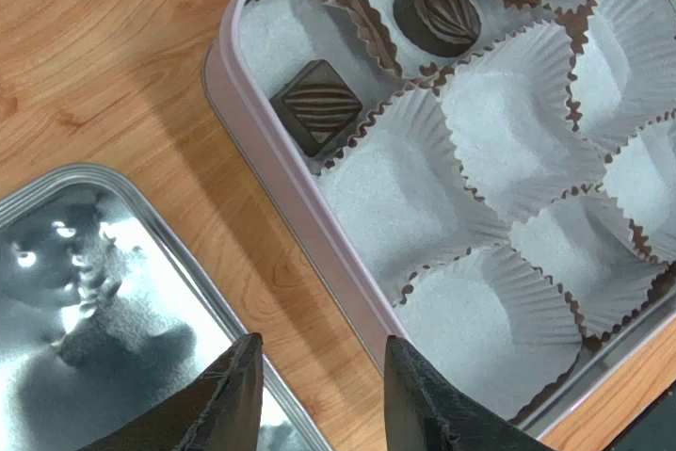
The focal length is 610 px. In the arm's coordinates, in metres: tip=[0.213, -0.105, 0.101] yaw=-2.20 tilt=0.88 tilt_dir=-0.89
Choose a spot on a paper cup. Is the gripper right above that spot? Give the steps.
Paper cup: pixel (487, 316)
Where the gripper would land: (252, 317)
Gap right in the picture: about 0.101 m
Gap up in the picture: about -0.002 m
Picture right, in the arm's axes = (cos(yaw), sin(yaw)) = (cos(-2.20), sin(-2.20)) = (-0.589, -0.808)
Picture up, in the arm's axes = (-sin(yaw), cos(yaw)) = (0.808, -0.589)
Move = gap right * picture right + gap up * picture up = 0.101 * (-0.589, -0.808) + (-0.002) * (0.808, -0.589) = (-0.061, -0.080) m
Target = tip + move = (0.213, -0.105) + (-0.061, -0.080) = (0.152, -0.185) m
Length of the move = sqrt((-0.061)^2 + (-0.080)^2) = 0.101 m
Lined up (within 0.02 m)? 0.101 >= 0.02, so no
